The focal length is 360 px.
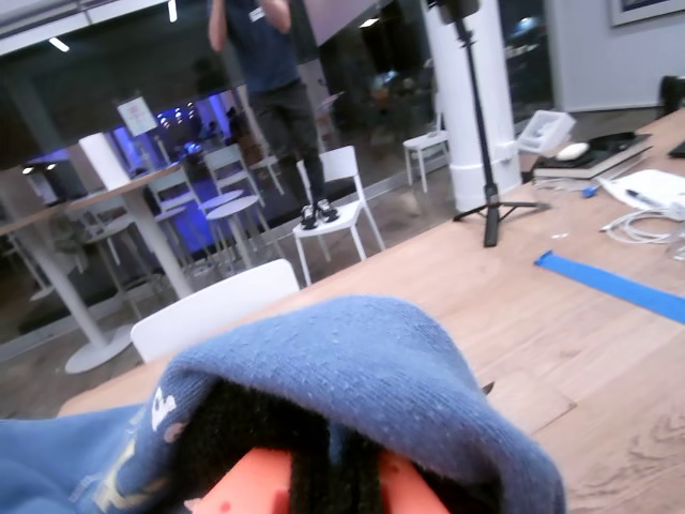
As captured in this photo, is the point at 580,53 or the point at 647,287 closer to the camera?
the point at 647,287

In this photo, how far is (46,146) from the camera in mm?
2935

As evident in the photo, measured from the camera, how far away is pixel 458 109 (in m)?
2.67

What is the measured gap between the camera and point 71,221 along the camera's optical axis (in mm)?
3498

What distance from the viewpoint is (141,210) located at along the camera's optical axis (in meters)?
2.18

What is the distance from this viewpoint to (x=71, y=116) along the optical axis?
2941mm

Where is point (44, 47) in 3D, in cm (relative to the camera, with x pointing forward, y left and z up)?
(273.8, 204.5, 158.9)

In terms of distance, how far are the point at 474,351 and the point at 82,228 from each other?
12.913 feet

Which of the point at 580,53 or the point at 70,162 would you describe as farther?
the point at 580,53

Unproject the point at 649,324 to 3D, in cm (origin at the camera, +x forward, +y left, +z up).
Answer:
(49.3, -46.3, -9.5)

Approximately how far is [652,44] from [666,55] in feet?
0.59

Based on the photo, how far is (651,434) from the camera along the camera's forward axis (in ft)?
1.21

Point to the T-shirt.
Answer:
[353, 354]

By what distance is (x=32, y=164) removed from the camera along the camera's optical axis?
2.94 meters

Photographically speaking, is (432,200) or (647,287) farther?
(432,200)

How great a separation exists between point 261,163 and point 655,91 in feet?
13.38

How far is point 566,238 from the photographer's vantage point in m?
0.76

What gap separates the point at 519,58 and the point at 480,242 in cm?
471.7
